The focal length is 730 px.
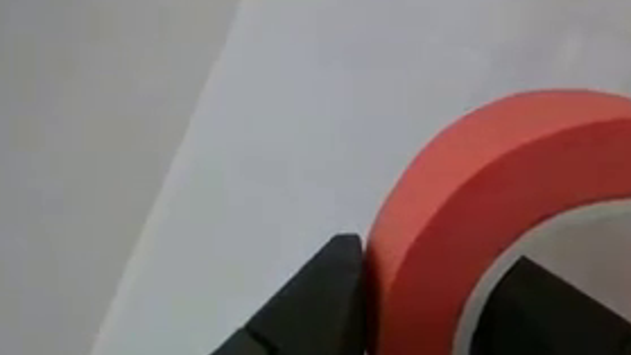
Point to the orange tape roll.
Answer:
(604, 281)

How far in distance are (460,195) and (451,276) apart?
10 mm

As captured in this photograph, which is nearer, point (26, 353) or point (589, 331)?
point (589, 331)

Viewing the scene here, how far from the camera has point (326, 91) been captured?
5.81 inches

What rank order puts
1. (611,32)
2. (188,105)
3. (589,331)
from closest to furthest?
(589,331), (611,32), (188,105)

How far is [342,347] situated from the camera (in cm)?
7.3

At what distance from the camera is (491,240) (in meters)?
0.09

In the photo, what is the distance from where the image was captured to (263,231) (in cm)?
15.1

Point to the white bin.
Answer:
[64,57]

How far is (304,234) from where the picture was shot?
148mm

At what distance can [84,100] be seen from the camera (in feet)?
0.45

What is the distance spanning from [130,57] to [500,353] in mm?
90

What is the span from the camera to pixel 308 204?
0.484 ft

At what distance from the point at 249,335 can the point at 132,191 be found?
3.39 inches

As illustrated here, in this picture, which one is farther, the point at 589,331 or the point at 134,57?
the point at 134,57

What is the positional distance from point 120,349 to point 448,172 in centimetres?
9.8

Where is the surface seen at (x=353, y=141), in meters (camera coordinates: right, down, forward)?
(0.008, -0.007, 0.145)

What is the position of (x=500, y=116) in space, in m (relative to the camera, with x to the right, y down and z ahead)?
(0.025, -0.008, 0.096)

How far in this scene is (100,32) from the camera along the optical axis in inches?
5.22
